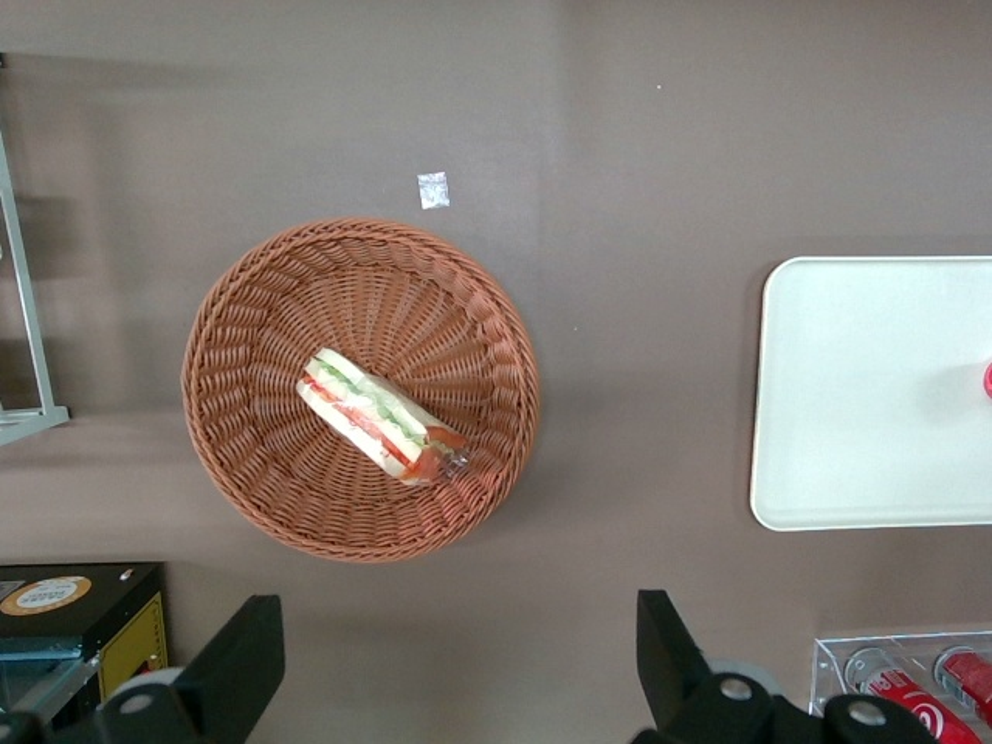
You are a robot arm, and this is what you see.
### Which one is the better candidate to be covered up by placing the other over it, the reddish-brown wicker basket at column 247, row 334 or the triangular wrapped sandwich?
The triangular wrapped sandwich

### Which would leave more of the scene visible when the robot holds it up to its camera, the triangular wrapped sandwich or the reddish-brown wicker basket at column 247, row 334?
The triangular wrapped sandwich

